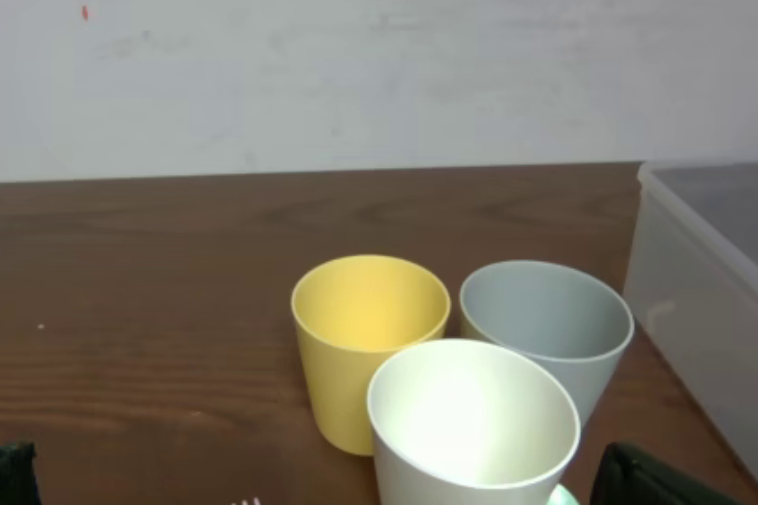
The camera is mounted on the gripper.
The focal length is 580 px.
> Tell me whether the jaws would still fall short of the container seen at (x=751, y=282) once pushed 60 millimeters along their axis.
Yes
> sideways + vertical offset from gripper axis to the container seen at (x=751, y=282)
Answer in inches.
7.8 inches right, 1.8 inches down
